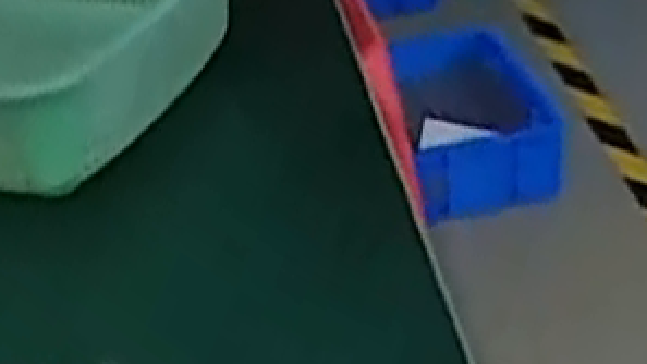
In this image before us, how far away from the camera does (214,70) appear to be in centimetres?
74.8

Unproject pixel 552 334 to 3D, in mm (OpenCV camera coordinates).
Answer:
(244, 164, 1620)

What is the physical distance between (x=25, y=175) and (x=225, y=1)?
0.129m

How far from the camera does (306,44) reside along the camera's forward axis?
28.14 inches

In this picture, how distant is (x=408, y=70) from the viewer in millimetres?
1728

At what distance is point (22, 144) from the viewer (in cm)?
61.5

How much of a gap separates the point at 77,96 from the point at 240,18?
0.161 meters

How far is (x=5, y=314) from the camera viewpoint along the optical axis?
691 millimetres

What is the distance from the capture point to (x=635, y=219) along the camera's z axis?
1.638 metres

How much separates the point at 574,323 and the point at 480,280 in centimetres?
10.8

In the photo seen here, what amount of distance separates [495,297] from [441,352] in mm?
1053

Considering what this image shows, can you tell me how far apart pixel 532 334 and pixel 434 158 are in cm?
21.8

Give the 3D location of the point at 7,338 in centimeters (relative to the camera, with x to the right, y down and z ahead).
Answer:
(-15.0, 7.5, 69.7)

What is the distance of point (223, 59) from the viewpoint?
744 mm

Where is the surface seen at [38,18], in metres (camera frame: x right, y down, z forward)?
(-0.150, -0.086, 0.770)

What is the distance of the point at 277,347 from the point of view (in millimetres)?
650

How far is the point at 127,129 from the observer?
655 millimetres

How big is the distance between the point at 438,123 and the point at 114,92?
1.232 m
